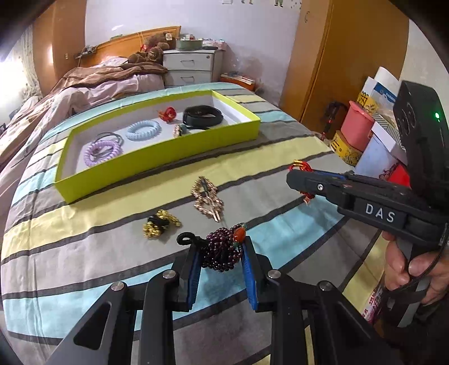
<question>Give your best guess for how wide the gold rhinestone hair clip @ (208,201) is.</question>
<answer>roughly 40 millimetres</answer>
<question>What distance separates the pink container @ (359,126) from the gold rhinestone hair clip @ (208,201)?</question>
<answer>roughly 900 millimetres</answer>
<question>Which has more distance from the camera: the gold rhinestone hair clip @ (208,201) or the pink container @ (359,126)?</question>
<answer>the pink container</answer>
